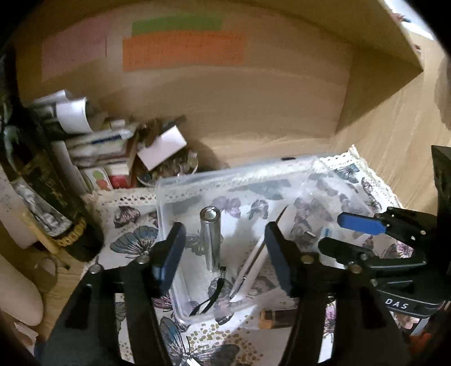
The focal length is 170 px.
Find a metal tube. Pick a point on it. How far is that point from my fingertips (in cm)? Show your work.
Where the fingertips would meet: at (225, 227), depth ≈ 13.1 cm
Metal tube: at (210, 215), depth ≈ 12.7 cm
Forward = object depth - fingertip depth = 12.7 - 13.1 = -0.4 cm
Right of the fingertips ≈ -1.1 cm
Down from the fingertips ≈ -1.0 cm
Straight-line distance = √(forward² + right² + down²) = √((-0.4)² + (-1.1)² + (-1.0)²) = 1.5 cm
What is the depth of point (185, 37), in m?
0.200
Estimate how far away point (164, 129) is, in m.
0.237
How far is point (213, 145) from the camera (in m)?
0.352
